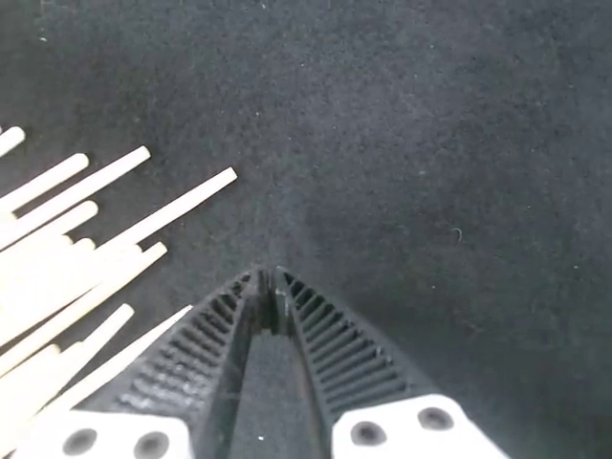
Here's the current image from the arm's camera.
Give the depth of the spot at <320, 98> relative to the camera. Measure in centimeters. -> I'd estimate 16.0 cm.
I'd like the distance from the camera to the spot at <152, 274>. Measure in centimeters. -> The camera is 15.7 cm from the spot at <152, 274>.
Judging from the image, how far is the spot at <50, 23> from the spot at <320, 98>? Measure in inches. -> Straight line: 4.5 in.
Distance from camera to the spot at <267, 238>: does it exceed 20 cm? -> Nope
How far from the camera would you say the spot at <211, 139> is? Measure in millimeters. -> Around 162 mm.
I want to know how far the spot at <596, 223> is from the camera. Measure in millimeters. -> Looks like 146 mm.
